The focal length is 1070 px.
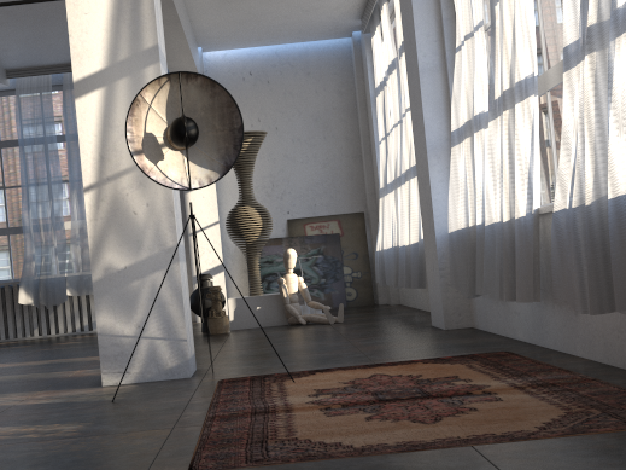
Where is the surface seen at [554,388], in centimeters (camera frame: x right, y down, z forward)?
(106, 68, 478)

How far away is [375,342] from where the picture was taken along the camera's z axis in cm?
849

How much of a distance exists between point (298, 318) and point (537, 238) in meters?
5.89

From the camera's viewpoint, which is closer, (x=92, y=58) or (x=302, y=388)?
(x=302, y=388)

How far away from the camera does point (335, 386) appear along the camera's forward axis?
567 cm

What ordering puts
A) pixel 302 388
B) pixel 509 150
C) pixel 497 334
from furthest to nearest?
pixel 497 334
pixel 509 150
pixel 302 388

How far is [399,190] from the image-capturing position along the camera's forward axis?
1232cm

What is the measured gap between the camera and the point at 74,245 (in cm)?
1523

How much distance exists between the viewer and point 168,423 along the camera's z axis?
15.9 feet

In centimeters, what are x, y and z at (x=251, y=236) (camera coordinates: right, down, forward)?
(-74, 2, 1271)

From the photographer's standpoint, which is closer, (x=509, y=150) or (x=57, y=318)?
(x=509, y=150)

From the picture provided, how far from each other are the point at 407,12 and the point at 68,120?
294 inches

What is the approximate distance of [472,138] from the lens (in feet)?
26.3

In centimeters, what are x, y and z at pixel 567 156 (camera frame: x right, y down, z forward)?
(125, -39, 535)

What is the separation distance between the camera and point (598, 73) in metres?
4.85

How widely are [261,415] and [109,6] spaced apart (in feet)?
11.2

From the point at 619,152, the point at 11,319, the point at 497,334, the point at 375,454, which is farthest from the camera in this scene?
the point at 11,319

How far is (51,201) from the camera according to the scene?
15.6 m

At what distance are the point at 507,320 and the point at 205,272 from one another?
8274 mm

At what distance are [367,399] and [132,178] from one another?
8.97 feet

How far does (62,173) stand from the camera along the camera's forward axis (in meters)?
15.8

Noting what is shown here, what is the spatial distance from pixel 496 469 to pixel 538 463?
0.14 meters

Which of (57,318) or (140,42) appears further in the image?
(57,318)
